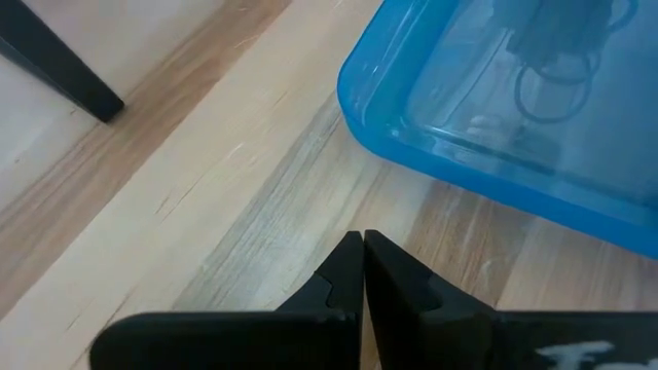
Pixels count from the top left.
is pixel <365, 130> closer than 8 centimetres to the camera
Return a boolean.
false
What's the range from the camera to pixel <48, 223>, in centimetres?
about 12.1 centimetres
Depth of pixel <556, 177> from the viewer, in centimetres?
about 12.2 centimetres
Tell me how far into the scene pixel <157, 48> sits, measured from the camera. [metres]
about 0.150 metres
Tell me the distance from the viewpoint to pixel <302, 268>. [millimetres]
about 114 millimetres
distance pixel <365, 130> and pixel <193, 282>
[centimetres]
about 8.1 centimetres
